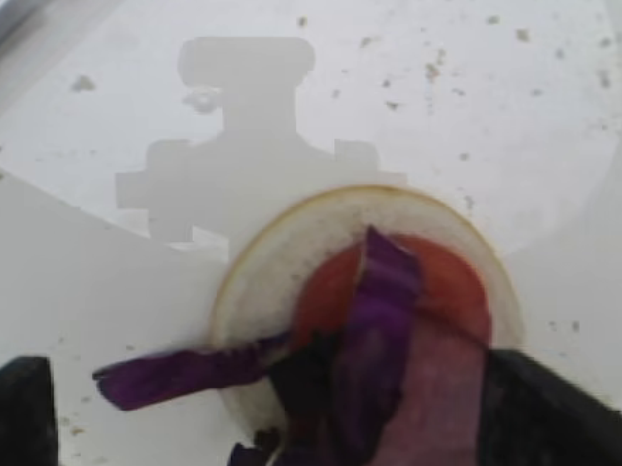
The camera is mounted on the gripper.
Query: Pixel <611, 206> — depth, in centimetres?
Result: 22.3
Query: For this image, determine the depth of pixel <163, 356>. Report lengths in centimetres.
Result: 22.3
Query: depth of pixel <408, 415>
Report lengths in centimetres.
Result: 19.2
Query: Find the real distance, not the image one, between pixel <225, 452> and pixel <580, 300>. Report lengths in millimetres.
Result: 126
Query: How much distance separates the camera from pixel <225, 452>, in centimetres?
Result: 23.3
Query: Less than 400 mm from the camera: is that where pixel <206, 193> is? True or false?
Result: True
